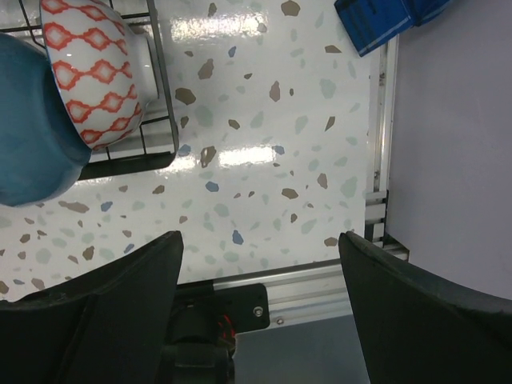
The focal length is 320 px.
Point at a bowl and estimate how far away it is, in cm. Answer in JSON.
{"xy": [102, 66], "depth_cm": 20.4}
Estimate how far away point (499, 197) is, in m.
0.273
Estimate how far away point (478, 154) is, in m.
0.288
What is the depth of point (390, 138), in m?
0.403
